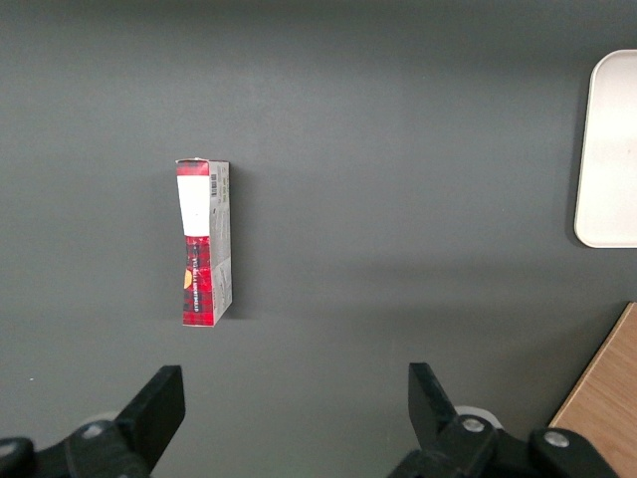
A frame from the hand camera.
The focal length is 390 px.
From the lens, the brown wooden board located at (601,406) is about 54 cm away.
